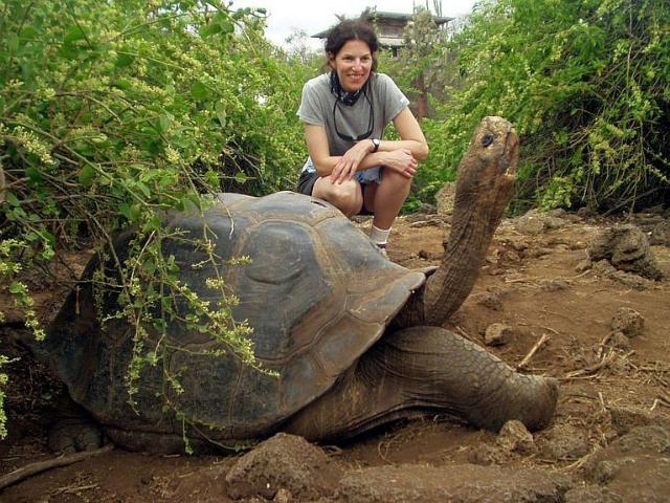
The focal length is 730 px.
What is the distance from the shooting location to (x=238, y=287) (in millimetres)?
2725

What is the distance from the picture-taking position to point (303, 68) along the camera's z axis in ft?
30.2

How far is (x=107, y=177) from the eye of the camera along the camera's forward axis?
79.5 inches

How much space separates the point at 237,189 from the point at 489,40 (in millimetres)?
3194

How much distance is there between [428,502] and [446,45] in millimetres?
9104

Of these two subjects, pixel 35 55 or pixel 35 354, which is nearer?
pixel 35 55

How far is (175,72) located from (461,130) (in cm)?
537

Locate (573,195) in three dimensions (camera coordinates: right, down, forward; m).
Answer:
(2.32, -0.55, 7.14)

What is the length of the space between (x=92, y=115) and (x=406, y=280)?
1254 mm

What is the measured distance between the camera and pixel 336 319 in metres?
2.64

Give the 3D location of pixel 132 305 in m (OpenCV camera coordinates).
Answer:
(-0.66, 0.18, 2.40)

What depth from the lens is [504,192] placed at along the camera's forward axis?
2.68 m

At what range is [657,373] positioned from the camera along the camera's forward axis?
3.11m

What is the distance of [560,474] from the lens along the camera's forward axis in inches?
81.7

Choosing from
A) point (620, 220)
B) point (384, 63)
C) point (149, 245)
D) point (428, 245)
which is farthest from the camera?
point (384, 63)

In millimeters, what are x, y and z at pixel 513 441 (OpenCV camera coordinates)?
(592, 631, 2434)

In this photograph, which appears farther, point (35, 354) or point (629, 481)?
point (35, 354)

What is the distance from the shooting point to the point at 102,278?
2754mm

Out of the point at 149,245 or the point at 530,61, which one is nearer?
the point at 149,245

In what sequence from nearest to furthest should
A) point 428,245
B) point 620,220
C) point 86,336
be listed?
point 86,336
point 428,245
point 620,220

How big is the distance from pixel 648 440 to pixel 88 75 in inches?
75.1

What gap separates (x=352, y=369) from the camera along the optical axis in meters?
2.65

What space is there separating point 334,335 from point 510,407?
676 millimetres
